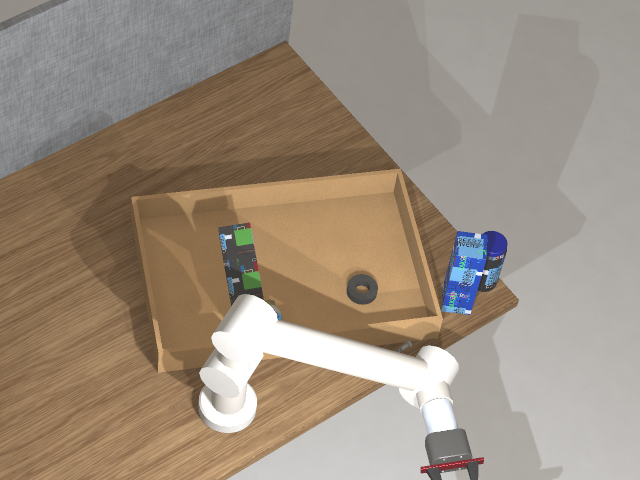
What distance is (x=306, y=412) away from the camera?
3.719 metres

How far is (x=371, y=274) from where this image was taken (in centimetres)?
393.0

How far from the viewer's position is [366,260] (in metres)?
3.950

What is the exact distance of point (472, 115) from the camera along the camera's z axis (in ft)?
16.491

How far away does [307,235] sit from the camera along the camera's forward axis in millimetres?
3974

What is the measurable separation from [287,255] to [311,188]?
165 millimetres

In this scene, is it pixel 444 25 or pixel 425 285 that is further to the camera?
pixel 444 25

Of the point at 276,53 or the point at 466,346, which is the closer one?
the point at 276,53

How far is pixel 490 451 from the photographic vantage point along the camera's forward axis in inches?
173.79

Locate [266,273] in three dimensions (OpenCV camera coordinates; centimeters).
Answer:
(-11.5, 7.2, 390.6)

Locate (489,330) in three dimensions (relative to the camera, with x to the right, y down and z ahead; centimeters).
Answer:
(43.2, 23.1, 461.8)

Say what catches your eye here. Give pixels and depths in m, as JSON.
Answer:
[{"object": "box", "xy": [464, 272], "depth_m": 3.769}]

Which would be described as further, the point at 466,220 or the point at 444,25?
the point at 444,25

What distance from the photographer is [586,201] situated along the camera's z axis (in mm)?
4888

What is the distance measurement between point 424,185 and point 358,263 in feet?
3.173

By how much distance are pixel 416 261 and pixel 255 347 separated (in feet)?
2.088

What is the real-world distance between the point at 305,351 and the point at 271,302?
1.164 ft

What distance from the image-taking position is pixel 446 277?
12.701ft
